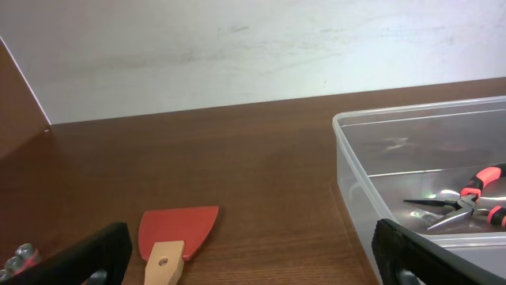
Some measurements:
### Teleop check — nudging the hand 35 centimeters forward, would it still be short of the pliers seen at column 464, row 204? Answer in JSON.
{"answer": false}

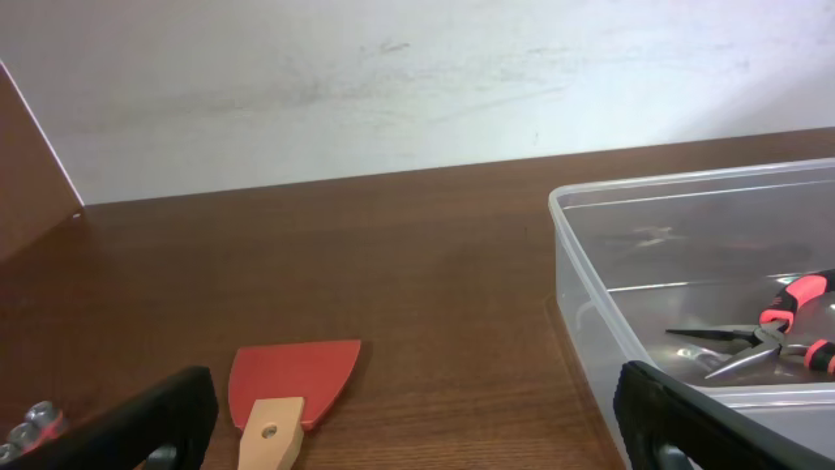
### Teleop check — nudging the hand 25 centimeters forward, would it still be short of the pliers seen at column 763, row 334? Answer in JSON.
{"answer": false}

